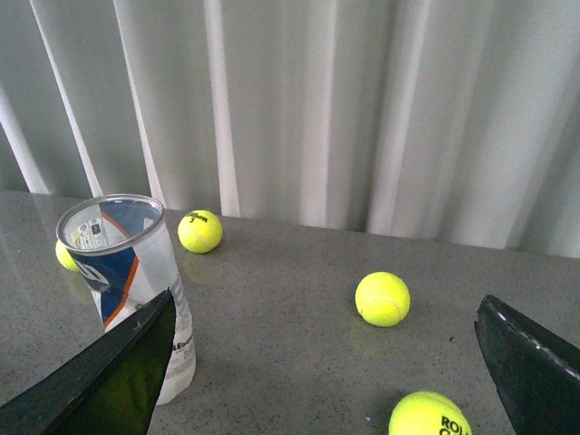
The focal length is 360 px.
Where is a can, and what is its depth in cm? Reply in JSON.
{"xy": [136, 280], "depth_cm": 27.7}
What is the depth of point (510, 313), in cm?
8.9
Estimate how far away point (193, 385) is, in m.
0.39
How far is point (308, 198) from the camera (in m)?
0.66
